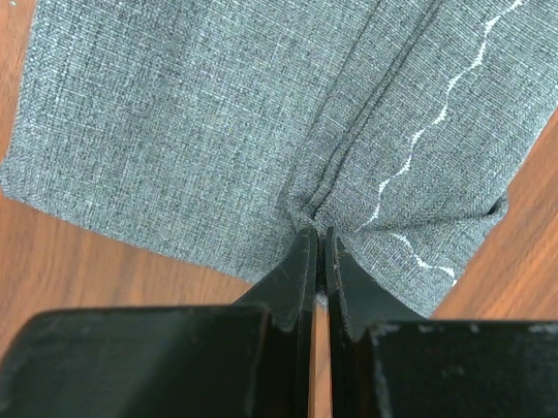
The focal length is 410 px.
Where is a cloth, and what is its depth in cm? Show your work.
Location: (230, 93)
Endpoints: (16, 125), (544, 125)
Span in the image = 544 - 16 = 528 px
Actual span ≈ 18.7 cm
Depth = focal length * actual span / span in the image = 410 * 18.7 / 528 = 14.5 cm
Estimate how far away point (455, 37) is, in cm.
14.5
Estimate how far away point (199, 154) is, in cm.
15.4
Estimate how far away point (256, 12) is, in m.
0.14
